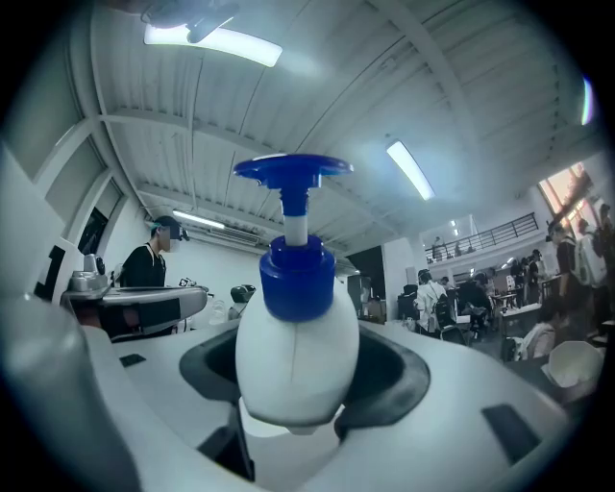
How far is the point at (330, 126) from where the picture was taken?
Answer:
Around 1.27 meters.
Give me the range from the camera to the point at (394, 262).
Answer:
Around 3.58 meters.
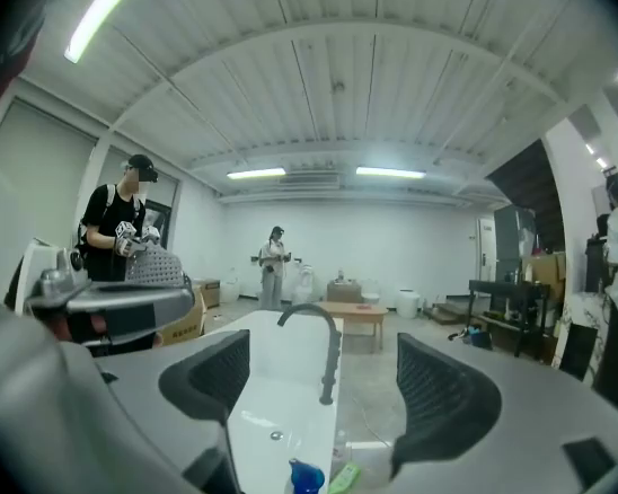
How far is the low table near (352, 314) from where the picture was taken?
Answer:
Around 1.84 meters.
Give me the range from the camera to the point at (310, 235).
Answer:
Around 3.85 meters.
